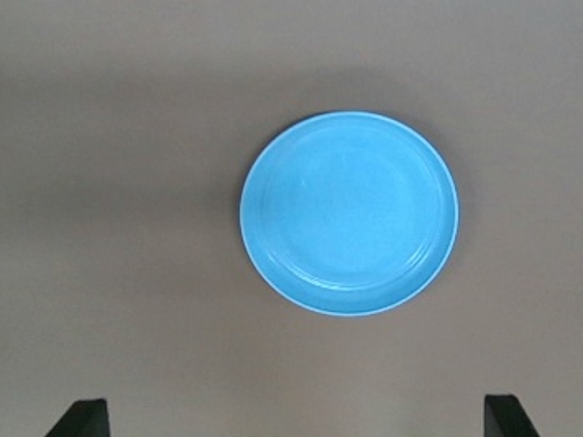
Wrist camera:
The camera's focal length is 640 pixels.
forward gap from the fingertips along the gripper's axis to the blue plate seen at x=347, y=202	0.43 m
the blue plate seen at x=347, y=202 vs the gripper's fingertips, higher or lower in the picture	Higher
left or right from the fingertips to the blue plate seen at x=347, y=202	Right
